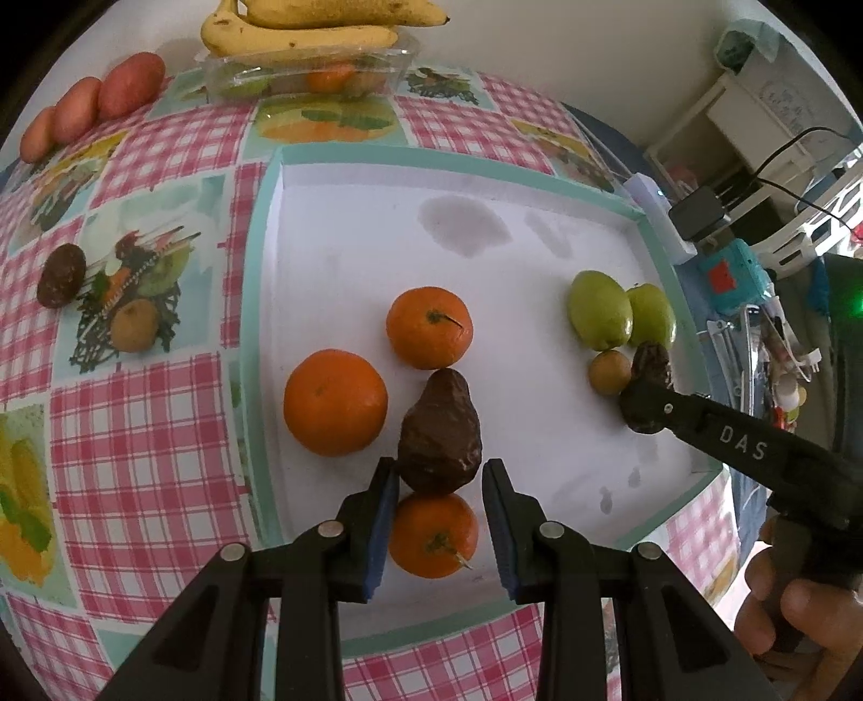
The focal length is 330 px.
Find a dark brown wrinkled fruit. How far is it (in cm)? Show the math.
Pixel: (438, 444)
Edges: (401, 428), (480, 434)
Apparent size = sqrt((480 - 401)^2 + (434 - 428)^2) = 79 px
Actual size: about 2.7 cm
Depth = focal length * actual size / apparent size = 330 * 2.7 / 79 = 11.3 cm
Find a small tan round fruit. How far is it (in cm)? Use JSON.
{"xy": [609, 371], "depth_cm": 17.1}
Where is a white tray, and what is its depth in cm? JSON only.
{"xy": [343, 220], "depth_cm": 16.0}
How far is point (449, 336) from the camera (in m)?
0.130
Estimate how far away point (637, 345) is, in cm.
19.9
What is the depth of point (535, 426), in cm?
16.5
